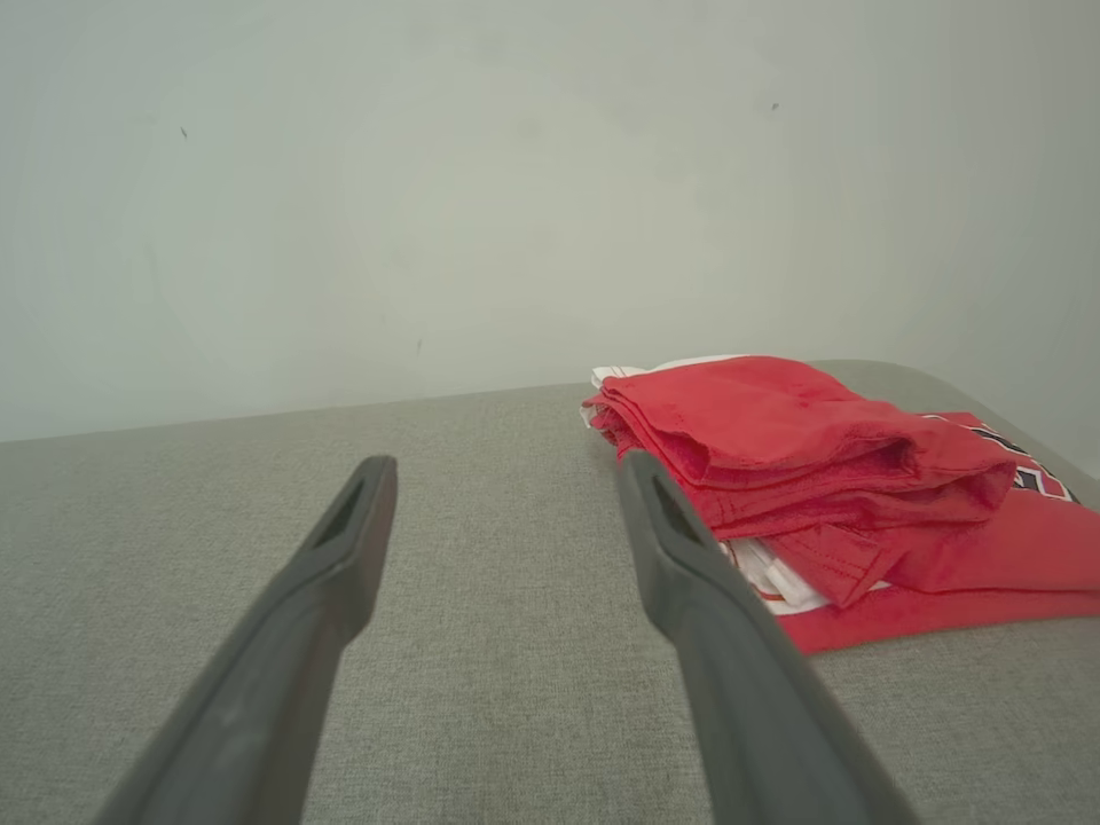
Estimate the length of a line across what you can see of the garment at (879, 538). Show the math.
Real size ≈ 10.2 cm
Edges: (848, 645), (917, 416)
Size in pixels = √((917 - 848)² + (645 - 416)²) = 239 px
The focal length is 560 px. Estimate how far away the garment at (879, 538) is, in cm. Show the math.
Depth = focal length × real size / size in pixels = 560 × 10.2 / 239 = 23.9 cm
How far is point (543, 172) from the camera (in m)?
0.546
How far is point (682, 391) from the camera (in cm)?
31.0
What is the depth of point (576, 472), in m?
0.357
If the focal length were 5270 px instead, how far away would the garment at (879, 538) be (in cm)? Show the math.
Depth = focal length × real size / size in pixels = 5270 × 10.2 / 239 = 224.9 cm
